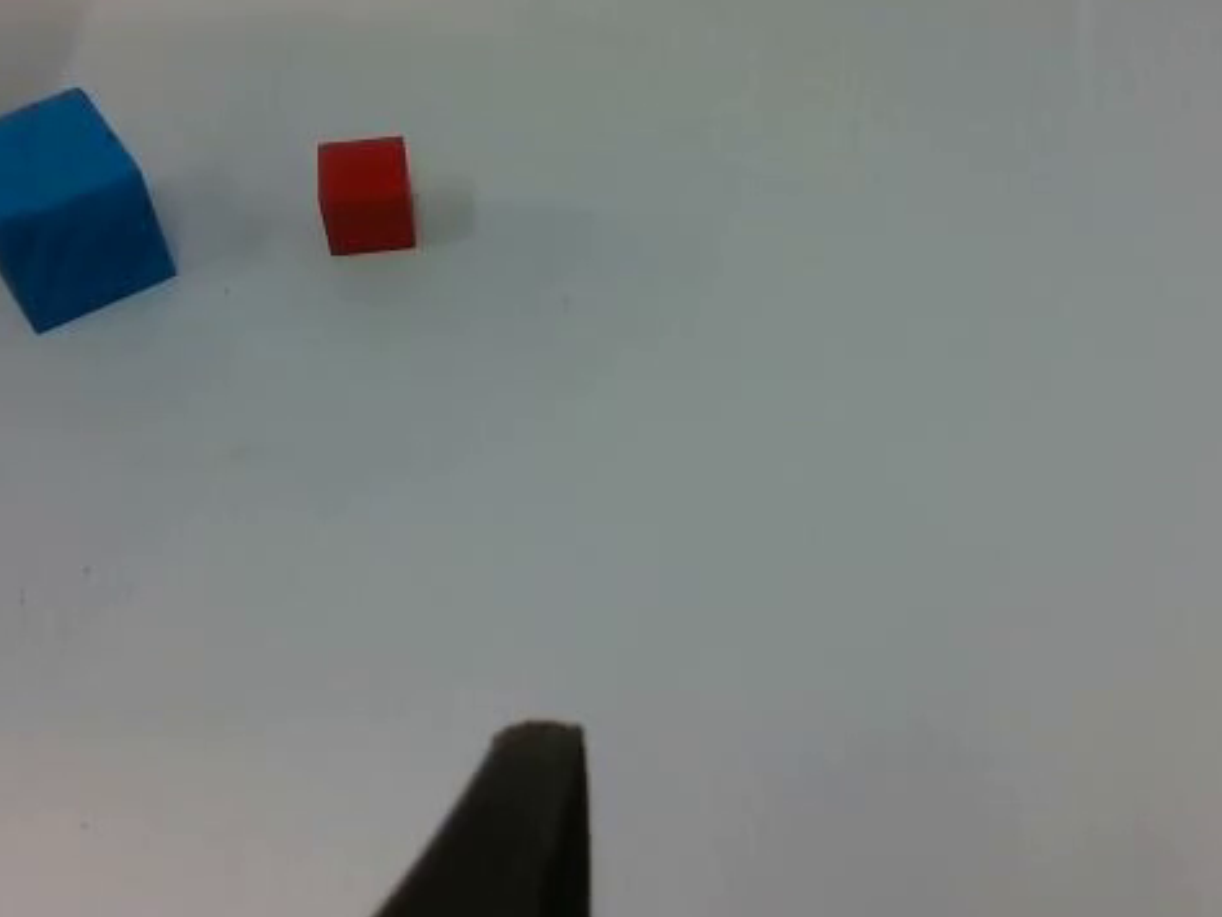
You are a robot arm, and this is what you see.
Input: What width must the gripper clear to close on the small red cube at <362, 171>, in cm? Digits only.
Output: 3.0
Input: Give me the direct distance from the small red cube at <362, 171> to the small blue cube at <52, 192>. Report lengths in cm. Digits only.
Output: 9.9
